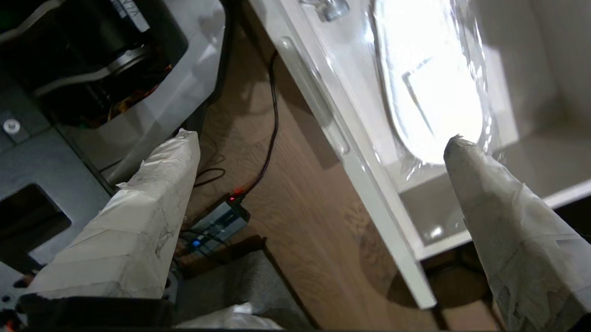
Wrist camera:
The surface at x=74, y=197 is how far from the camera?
The surface at x=74, y=197 sits 0.322 m from the camera.
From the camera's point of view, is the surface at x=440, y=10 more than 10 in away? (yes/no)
yes
